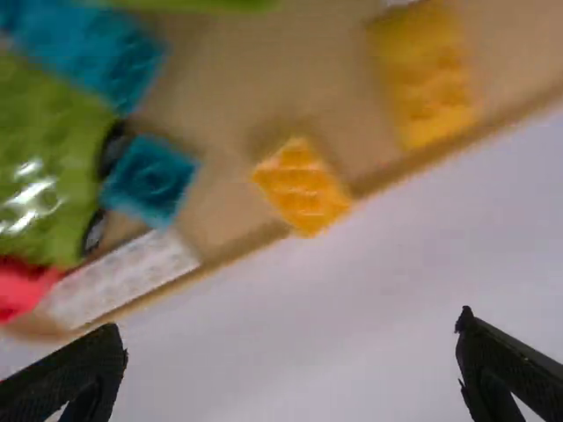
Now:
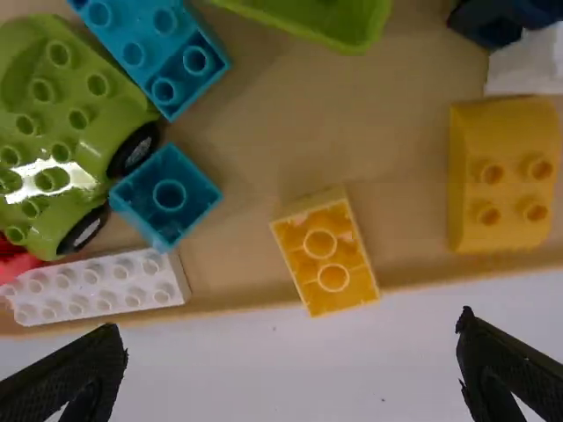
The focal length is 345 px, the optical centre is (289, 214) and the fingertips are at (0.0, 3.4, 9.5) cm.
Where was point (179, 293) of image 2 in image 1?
[191, 258]
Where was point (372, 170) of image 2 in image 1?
[320, 103]
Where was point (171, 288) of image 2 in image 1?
[182, 257]
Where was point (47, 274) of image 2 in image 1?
[74, 280]
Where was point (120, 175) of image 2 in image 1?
[105, 176]
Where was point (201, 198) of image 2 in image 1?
[183, 173]
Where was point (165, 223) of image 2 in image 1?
[160, 204]
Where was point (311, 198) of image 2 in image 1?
[276, 144]
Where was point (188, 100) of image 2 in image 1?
[142, 91]
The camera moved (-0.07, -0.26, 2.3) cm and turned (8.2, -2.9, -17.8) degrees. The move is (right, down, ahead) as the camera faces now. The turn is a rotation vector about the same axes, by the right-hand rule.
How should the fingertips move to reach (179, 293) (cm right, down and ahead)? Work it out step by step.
Match in image 1: (191, 258)
Lens distortion: small
Corrected for the turn = (191, 258) rotated by (-8.2, 2.9, 17.8) degrees = (191, 278)
Shift in y = 278 - 293 = -15 px
Pixels from centre = 278 - 214 = 64 px
Depth = (focal length · move down - pixels from centre · move ahead) / shift = (345 · (-0.26) - 64 · 2.3) / (-15) = (-89.7 - 147.2) / (-15) = -236.9 / (-15) = 15.8 cm
Right of the camera = (x - centre x) · depth / focal length = (179 - 289) · 15.8 / 345 = -5.0 cm
Down from the camera = (y - centre y) · depth / focal length = (293 - 214) · 15.8 / 345 = 3.6 cm
From the fingertips = (right, down, depth) - fingertips = (-5.0, 3.6, 15.8) - (0.0, 3.4, 9.5) = (-5.0, 0.2, 6.3) cm
Between the fingers? no
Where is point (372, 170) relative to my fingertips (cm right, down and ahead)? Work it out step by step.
Match in image 1: (320, 103)
Lens distortion: small
Corrected for the turn = (320, 103) rotated by (-8.2, 2.9, 17.8) degrees = (360, 171)
Shift in x = 360 - 372 = -12 px
Pixels from centre = 360 - 289 = 71 px
Depth = (focal length · move right - pixels from centre · move ahead) / shift = (345 · (-0.07) - 71 · 2.3) / (-12) = (-24.15 - 163.3) / (-12) = -187.45 / (-12) = 15.6 cm
Right of the camera = (x - centre x) · depth / focal length = (372 - 289) · 15.6 / 345 = 3.8 cm
Down from the camera = (y - centre y) · depth / focal length = (170 - 214) · 15.6 / 345 = -2.0 cm
From the fingertips = (right, down, depth) - fingertips = (3.8, -2.0, 15.6) - (0.0, 3.4, 9.5) = (3.8, -5.4, 6.1) cm
Between the fingers? no
